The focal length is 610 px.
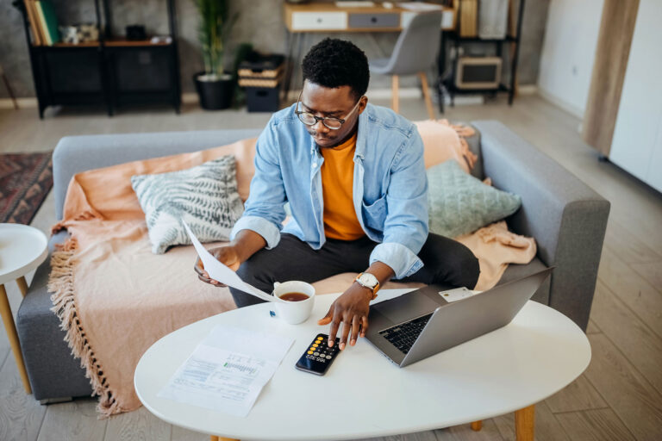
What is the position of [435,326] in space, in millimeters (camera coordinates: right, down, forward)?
(194, 196, 1126)

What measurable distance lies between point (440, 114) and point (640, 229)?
6.72ft

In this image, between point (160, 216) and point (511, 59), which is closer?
point (160, 216)

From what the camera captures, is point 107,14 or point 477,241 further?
point 107,14

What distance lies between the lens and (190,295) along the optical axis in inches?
71.2

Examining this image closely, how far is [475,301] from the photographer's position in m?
1.14

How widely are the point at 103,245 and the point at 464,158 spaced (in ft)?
4.51

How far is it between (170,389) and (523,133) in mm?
3597

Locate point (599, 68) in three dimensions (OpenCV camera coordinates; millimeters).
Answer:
(1564, -886, 3541)

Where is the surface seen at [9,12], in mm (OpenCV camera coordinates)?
(-2340, -1513, 4418)

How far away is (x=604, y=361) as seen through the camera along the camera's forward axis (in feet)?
6.61

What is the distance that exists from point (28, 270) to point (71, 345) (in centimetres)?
25

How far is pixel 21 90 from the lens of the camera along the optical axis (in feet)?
15.4

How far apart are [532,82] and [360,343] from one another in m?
4.56

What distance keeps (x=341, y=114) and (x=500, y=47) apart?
395cm

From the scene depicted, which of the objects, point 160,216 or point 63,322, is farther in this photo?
point 160,216

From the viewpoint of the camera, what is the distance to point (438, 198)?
83.9 inches

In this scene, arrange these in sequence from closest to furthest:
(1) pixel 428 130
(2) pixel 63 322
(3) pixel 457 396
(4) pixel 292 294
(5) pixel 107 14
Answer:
(3) pixel 457 396, (4) pixel 292 294, (2) pixel 63 322, (1) pixel 428 130, (5) pixel 107 14

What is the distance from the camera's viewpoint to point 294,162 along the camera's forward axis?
171 cm

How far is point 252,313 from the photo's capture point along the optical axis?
1405 mm

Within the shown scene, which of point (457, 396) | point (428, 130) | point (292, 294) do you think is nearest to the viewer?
point (457, 396)

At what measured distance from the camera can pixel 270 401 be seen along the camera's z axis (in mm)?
1126

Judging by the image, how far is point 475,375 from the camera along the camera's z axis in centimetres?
120
